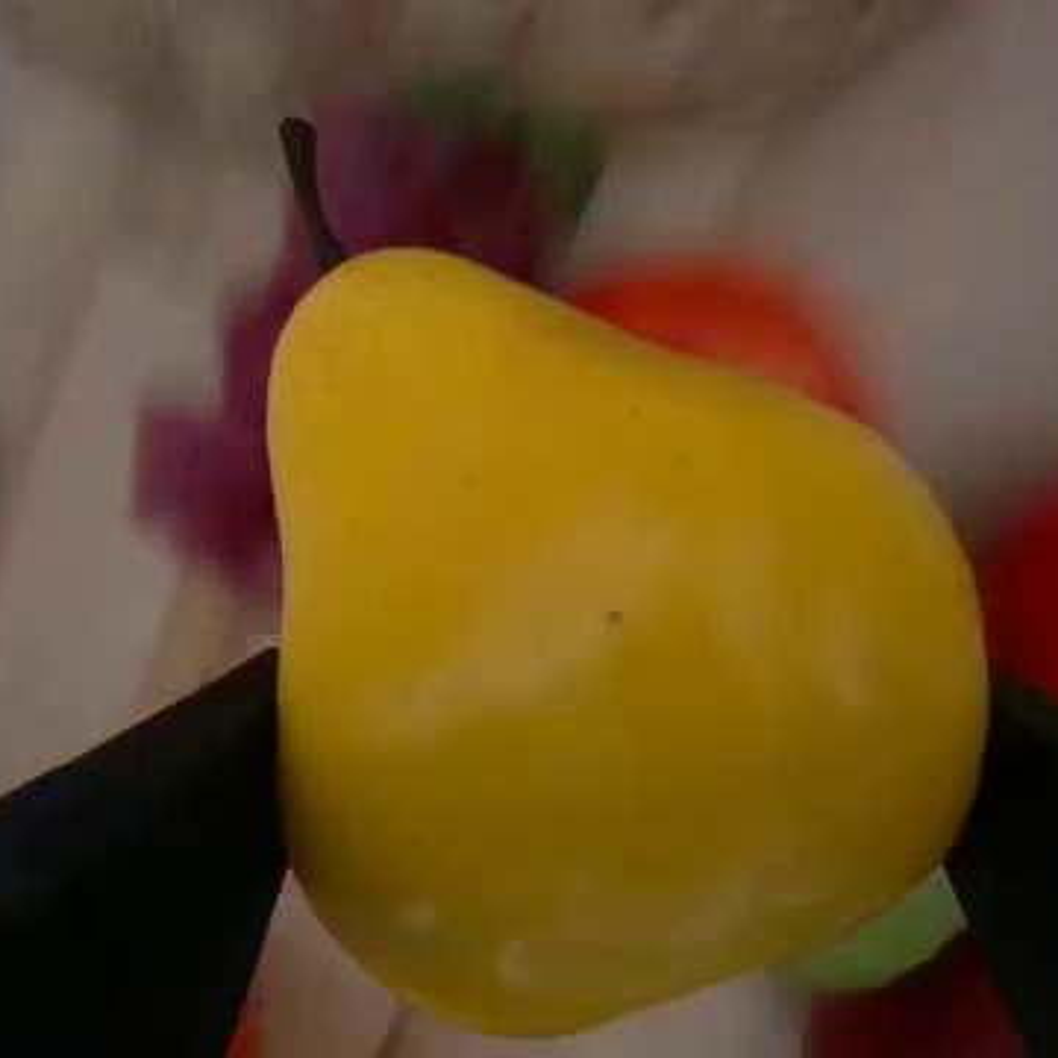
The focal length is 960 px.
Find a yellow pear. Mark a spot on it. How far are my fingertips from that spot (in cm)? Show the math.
Where the fingertips would meet: at (624, 704), depth ≈ 11.0 cm
Yellow pear: at (606, 633), depth ≈ 7.4 cm
Ahead = object depth − fingertip depth = 7.4 − 11.0 = -3.6 cm
Right of the fingertips ≈ -0.5 cm
Down from the fingertips ≈ -1.2 cm
Straight-line distance = √(ahead² + right² + down²) = √((-3.6)² + (-0.5)² + (-1.2)²) = 3.8 cm
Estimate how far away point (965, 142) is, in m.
0.228
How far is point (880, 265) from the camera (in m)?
0.232
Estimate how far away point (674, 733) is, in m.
0.073
